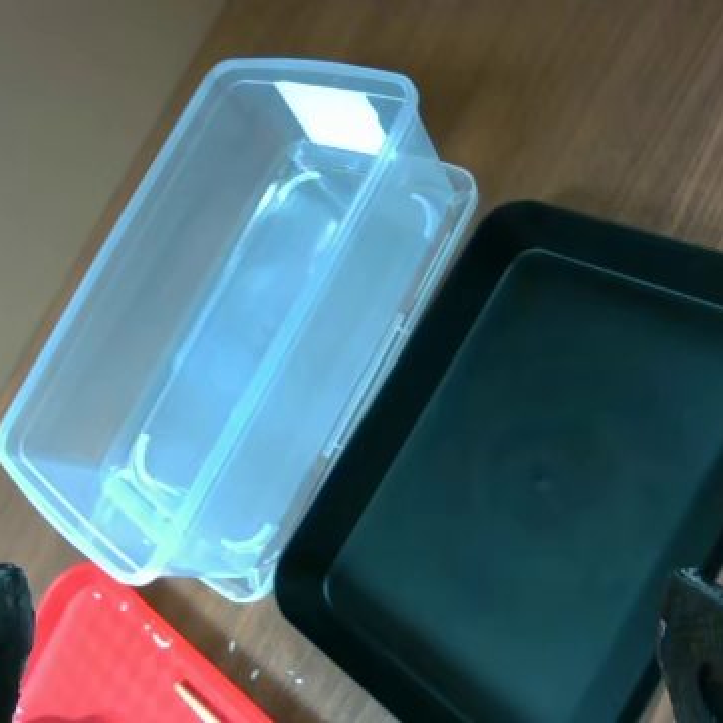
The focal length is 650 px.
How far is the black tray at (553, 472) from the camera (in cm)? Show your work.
Real size ≈ 18.8 cm
Edges: (390, 378), (721, 560)
Apparent size = √((721 - 390)² + (560 - 378)²) = 378 px
Distance from the camera = focal length · real size / apparent size = 650 · 18.8 / 378 = 32.3 cm
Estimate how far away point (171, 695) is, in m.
0.41
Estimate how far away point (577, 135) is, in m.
0.41
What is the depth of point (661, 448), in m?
0.33
